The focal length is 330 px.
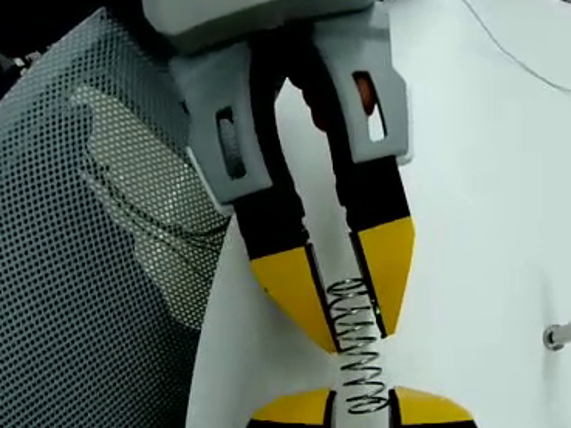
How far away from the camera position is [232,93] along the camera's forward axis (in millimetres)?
109

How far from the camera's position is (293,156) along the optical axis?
244 mm

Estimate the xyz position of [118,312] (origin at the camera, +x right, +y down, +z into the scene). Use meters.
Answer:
(-0.109, 0.058, 0.180)

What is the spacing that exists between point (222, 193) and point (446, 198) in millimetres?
156

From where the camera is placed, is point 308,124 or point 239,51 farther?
point 308,124

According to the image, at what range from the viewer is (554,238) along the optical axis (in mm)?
166

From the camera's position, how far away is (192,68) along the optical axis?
0.108m

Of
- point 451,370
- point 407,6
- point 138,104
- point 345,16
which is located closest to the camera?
point 345,16

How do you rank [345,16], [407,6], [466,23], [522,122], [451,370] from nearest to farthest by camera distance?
[345,16]
[451,370]
[522,122]
[466,23]
[407,6]

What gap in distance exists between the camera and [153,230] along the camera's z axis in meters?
0.207

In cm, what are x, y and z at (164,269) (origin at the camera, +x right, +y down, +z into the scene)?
(-8.3, 3.6, 21.0)

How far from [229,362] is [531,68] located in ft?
1.309

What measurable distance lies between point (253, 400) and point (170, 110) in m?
0.197

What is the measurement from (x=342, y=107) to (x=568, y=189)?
0.688 feet

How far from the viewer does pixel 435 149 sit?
223mm

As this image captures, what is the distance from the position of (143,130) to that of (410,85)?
22.5cm

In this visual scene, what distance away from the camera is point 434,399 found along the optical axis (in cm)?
8.3

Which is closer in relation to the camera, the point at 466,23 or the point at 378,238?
the point at 378,238

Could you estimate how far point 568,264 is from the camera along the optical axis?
6.08 inches

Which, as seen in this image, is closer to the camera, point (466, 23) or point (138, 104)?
point (138, 104)

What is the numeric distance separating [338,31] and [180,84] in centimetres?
5.9

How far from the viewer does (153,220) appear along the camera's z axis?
0.683ft

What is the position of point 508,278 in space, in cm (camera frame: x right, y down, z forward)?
(13.4, 3.9, 16.3)
